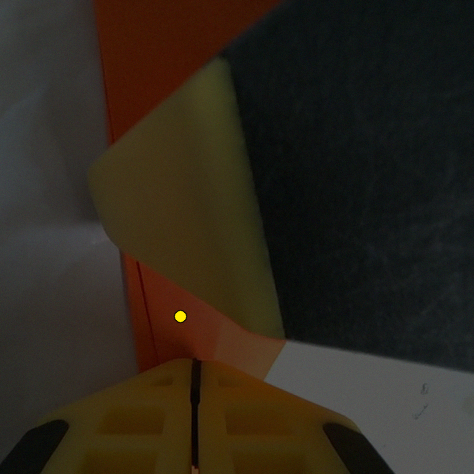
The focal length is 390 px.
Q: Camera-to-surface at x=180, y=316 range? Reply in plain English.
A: 9.1cm or so.
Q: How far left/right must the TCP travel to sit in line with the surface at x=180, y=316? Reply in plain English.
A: From here, 0.4cm left.
